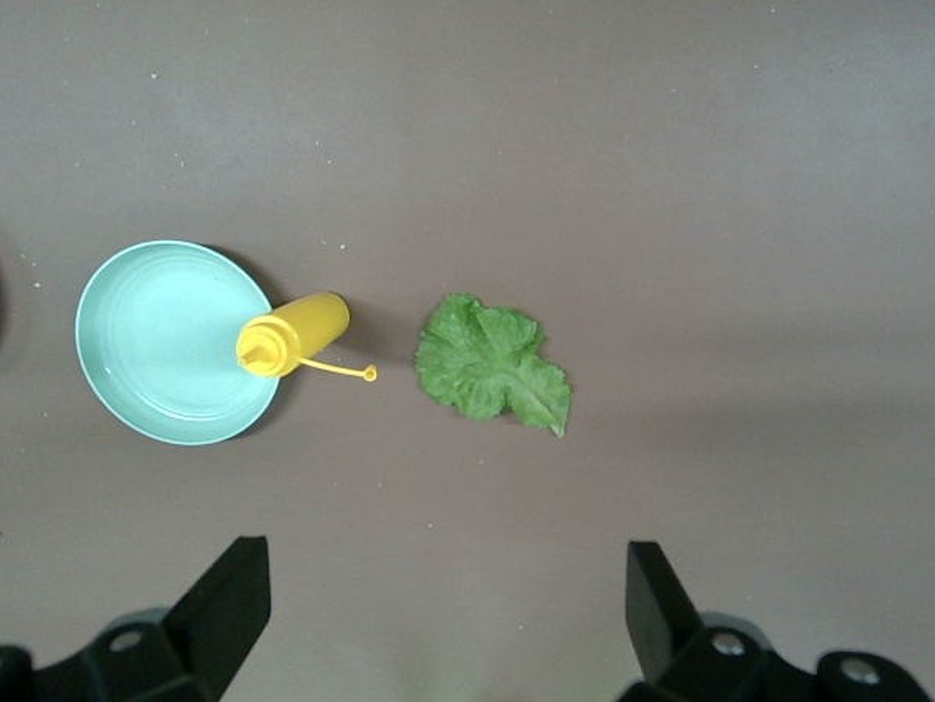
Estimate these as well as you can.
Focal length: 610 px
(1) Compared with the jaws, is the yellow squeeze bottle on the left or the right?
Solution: left
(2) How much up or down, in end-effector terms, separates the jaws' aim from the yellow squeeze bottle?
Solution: 0.8 in up
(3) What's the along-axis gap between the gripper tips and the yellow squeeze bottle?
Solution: 10.9 in
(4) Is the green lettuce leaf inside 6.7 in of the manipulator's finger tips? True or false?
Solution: false
